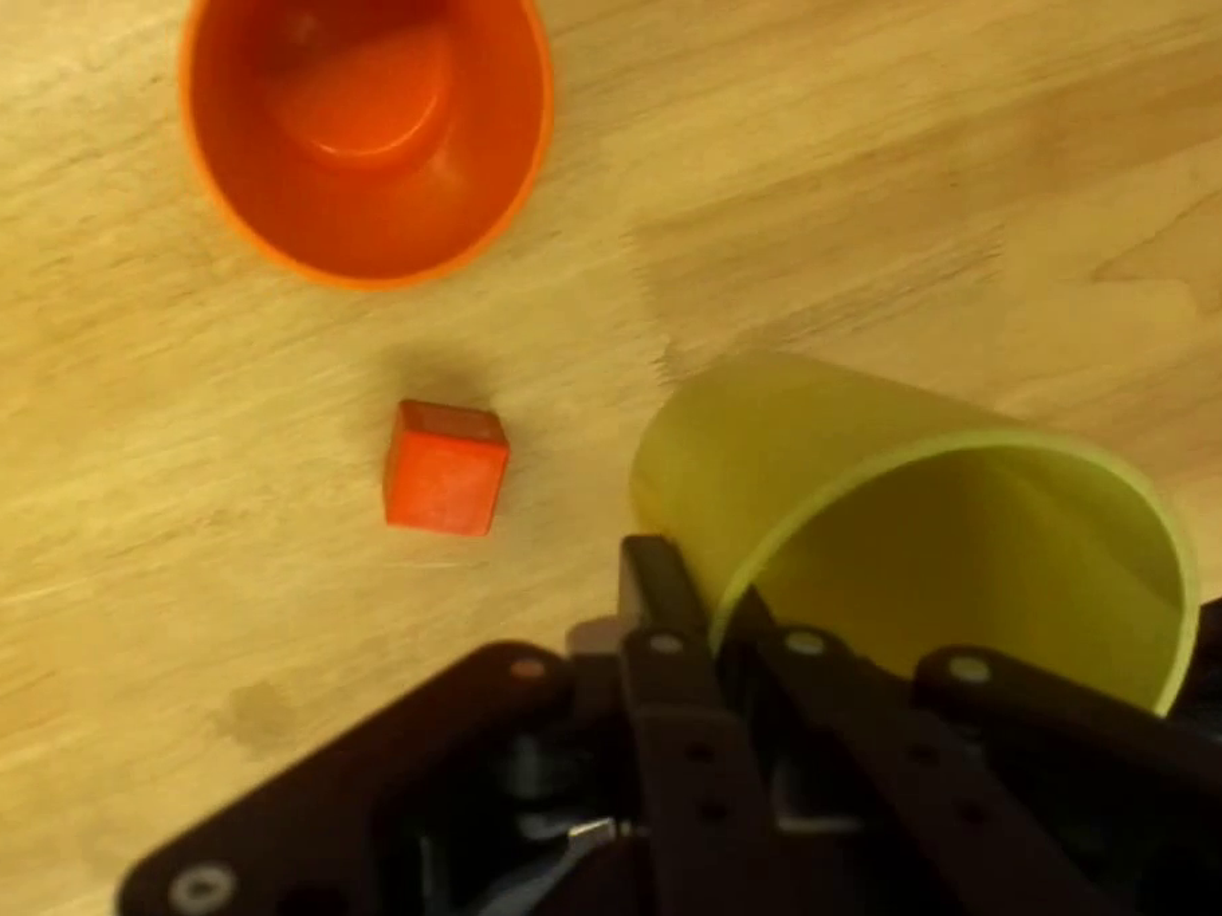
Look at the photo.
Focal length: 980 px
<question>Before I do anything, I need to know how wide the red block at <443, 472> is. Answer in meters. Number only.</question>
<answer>0.040</answer>
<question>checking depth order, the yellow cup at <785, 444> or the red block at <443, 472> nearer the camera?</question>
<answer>yellow cup</answer>
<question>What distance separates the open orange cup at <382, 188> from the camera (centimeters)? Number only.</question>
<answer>28.4</answer>
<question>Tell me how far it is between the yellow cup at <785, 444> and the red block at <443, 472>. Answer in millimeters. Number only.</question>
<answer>190</answer>
